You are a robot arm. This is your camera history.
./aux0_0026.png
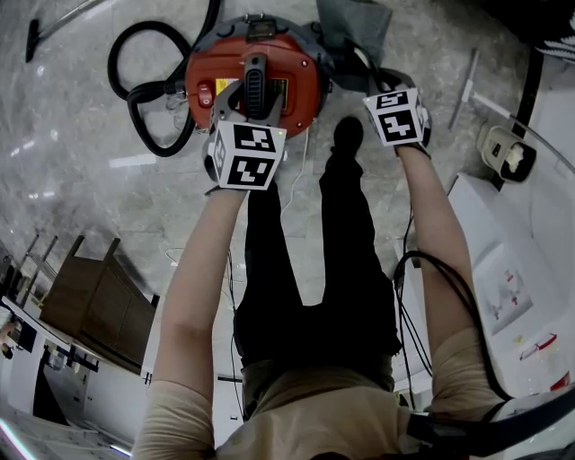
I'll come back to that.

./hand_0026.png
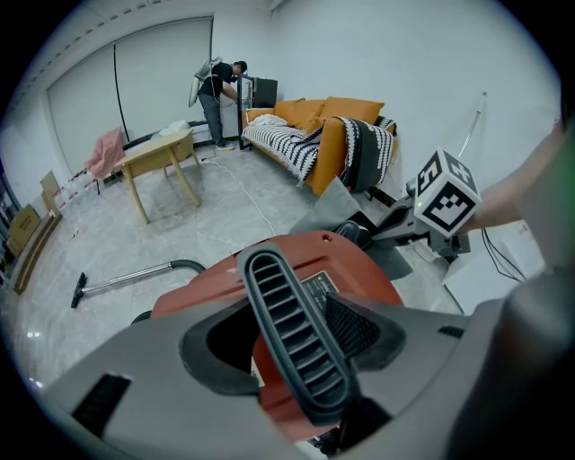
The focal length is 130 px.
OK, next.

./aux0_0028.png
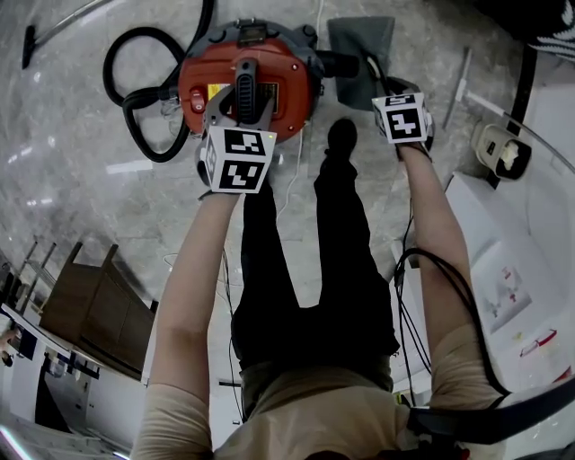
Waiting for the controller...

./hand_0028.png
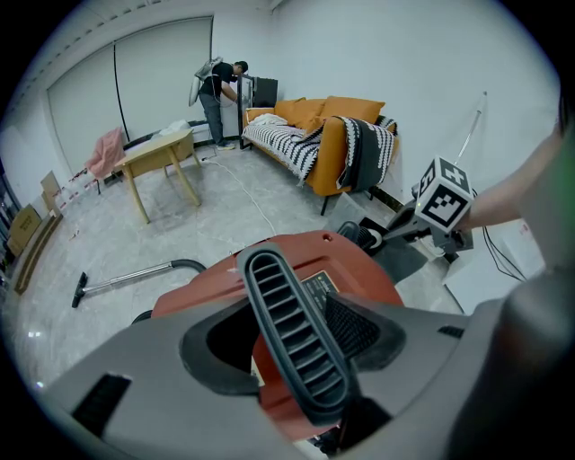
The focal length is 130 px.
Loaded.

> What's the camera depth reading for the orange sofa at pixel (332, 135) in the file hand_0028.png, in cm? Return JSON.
{"estimate_cm": 50.7}
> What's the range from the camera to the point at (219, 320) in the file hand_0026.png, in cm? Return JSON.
{"estimate_cm": 5.2}
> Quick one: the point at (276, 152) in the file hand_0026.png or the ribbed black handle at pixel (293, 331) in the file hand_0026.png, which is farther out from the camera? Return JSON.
{"estimate": "point at (276, 152) in the file hand_0026.png"}
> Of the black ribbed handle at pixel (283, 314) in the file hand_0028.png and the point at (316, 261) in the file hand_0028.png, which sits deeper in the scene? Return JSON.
{"estimate": "point at (316, 261) in the file hand_0028.png"}
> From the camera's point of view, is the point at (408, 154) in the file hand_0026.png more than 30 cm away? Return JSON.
{"estimate": true}
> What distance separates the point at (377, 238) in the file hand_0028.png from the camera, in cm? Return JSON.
{"estimate_cm": 28.1}
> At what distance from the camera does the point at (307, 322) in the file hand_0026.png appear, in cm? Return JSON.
{"estimate_cm": 6.6}
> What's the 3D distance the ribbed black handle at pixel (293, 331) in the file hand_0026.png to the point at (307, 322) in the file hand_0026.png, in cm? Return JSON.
{"estimate_cm": 0.9}
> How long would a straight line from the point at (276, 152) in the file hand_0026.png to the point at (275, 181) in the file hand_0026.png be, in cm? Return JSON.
{"estimate_cm": 27.6}
